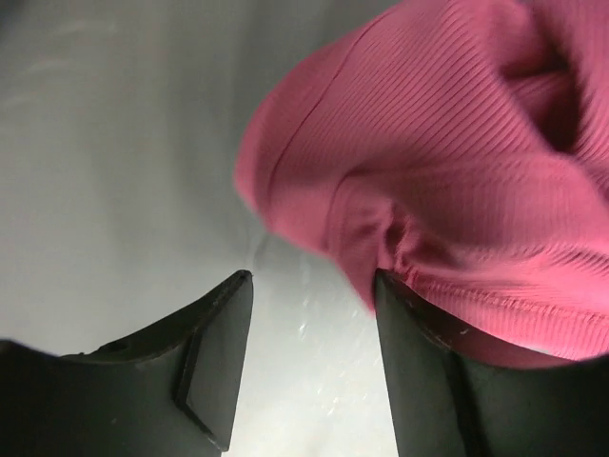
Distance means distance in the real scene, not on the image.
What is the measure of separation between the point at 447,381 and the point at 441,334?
17mm

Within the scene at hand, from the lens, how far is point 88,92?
4.74 inches

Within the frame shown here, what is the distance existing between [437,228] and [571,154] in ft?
0.120

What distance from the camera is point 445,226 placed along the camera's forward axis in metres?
0.102

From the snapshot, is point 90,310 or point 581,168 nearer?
point 581,168

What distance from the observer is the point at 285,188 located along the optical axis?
120 mm

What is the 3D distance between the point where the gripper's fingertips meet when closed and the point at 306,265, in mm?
7

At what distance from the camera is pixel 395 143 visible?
102 millimetres

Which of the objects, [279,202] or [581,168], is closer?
[581,168]

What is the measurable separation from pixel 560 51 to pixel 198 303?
11.4 centimetres

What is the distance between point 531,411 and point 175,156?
0.123m

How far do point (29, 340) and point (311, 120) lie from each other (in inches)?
6.99

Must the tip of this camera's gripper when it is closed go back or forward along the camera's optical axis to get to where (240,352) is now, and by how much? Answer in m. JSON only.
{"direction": "back", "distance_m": 0.025}

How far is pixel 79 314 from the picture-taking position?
6.73 inches

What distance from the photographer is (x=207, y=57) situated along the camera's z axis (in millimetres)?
115

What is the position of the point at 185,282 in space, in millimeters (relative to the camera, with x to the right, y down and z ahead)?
(-54, 23, 160)

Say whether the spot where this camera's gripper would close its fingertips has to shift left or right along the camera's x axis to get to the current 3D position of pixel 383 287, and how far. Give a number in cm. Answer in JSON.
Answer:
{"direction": "right", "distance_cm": 2.4}

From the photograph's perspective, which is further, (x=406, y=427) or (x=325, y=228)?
(x=325, y=228)

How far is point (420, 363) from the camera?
8.3 centimetres

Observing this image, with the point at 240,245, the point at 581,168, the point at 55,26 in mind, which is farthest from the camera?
the point at 240,245

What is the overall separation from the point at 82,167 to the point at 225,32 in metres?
0.072

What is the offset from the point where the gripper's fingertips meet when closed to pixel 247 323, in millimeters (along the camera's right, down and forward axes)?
(-24, 16, -11)

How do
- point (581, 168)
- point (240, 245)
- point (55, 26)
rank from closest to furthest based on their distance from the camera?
1. point (581, 168)
2. point (55, 26)
3. point (240, 245)

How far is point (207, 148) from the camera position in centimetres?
13.0

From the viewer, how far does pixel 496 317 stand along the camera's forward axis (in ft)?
0.412

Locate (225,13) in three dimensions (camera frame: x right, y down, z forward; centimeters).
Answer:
(-2.5, -6.4, 10.9)

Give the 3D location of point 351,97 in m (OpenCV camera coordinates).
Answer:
(0.012, -0.037, 0.104)
